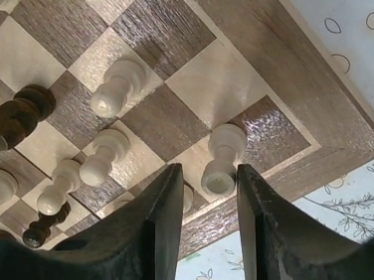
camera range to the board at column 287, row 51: 144 millimeters
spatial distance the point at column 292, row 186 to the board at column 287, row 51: 66 millimeters
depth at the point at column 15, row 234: 244 millimeters
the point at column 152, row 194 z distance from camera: 111 millimeters
